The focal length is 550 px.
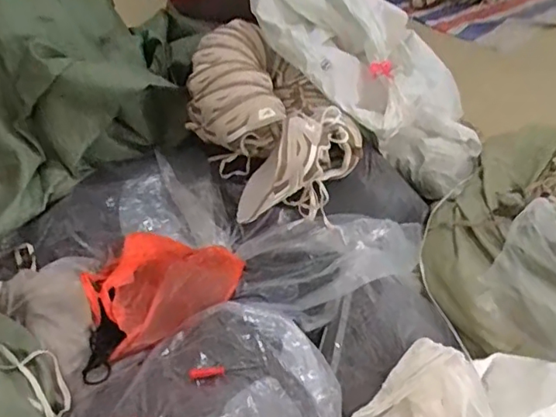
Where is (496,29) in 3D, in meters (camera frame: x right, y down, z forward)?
(0.926, -0.757, 2.324)

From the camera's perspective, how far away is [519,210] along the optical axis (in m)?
1.049

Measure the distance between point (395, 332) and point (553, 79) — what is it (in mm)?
1688

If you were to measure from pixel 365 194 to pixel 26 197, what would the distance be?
2.233ft

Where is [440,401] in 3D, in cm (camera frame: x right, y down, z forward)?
(22.7, 27.1, 76.7)

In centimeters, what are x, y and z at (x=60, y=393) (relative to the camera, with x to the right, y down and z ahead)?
(-32.4, 27.6, 81.9)

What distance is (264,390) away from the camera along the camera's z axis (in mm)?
749

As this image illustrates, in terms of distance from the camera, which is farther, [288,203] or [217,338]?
[288,203]

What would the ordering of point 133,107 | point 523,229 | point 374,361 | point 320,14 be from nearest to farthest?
1. point 374,361
2. point 523,229
3. point 133,107
4. point 320,14

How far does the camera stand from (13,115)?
1.261 meters

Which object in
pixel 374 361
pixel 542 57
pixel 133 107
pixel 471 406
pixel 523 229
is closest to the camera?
pixel 471 406

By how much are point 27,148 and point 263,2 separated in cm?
59.0

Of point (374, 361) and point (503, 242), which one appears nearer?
point (374, 361)

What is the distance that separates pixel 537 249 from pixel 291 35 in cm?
63.5

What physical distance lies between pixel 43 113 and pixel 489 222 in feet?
2.957

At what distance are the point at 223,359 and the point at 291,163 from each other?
0.342 metres

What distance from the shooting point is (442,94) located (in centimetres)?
139.5

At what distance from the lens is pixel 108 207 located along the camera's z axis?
3.385 ft

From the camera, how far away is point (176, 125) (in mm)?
1291

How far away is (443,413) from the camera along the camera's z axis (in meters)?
0.749

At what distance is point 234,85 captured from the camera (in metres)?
1.062

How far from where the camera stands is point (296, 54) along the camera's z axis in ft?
3.724

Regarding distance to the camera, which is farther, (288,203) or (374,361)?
(288,203)
